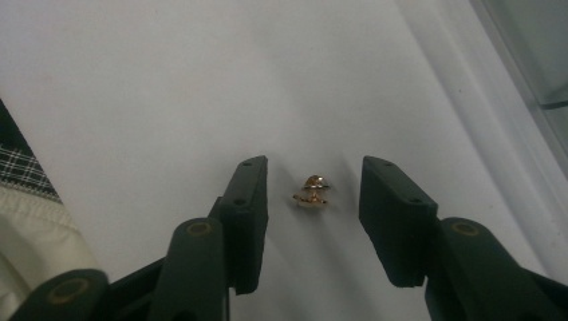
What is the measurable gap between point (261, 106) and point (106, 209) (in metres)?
0.071

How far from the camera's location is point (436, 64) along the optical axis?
4.51 inches

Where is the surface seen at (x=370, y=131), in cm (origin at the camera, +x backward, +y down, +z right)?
(-11.4, -1.1, 3.4)

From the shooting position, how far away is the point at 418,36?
11.4 centimetres

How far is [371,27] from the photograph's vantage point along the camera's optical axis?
114 mm

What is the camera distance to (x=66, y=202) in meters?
0.109

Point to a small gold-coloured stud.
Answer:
(311, 191)

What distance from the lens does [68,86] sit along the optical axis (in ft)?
0.361

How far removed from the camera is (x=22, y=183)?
5.72 inches

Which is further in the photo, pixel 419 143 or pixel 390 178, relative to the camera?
pixel 419 143

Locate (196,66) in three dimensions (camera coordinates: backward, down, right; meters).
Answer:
(-0.112, -0.036, -0.034)

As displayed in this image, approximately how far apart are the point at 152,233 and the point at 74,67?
7.0cm

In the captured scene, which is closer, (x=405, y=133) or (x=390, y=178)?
(x=390, y=178)

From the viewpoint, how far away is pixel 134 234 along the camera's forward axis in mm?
110

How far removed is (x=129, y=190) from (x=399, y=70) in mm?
115

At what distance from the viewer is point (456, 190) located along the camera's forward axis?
0.376ft

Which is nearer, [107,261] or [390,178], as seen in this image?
[390,178]

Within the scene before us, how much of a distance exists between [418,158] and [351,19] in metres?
0.061
